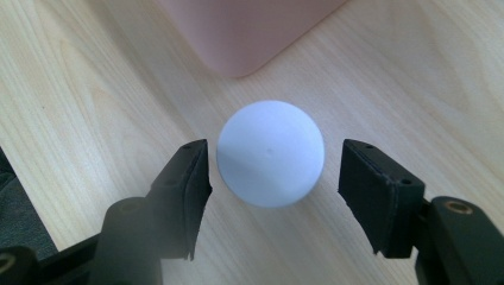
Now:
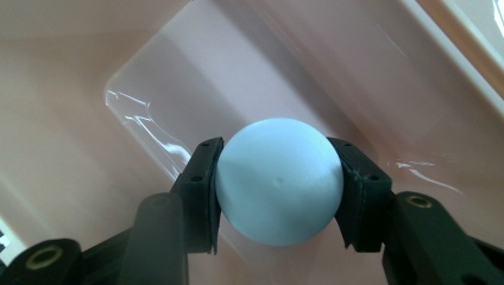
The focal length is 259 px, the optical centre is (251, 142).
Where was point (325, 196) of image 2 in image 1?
moved
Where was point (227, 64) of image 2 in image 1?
out of view
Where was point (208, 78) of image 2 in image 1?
out of view
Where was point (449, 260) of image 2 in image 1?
on the gripper
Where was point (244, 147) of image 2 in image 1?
moved
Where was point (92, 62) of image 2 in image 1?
out of view
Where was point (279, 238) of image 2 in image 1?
moved
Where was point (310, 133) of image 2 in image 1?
moved
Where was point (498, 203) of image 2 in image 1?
out of view
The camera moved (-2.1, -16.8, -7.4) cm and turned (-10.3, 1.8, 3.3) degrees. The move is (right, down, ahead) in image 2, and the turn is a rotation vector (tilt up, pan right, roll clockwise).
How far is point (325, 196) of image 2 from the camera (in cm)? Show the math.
Match in image 1: it moved, so can't triangulate
Depth by eye: about 8.1 cm
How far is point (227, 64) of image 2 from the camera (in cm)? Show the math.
Match in image 1: out of view, so can't triangulate
Depth by eye: about 20.6 cm
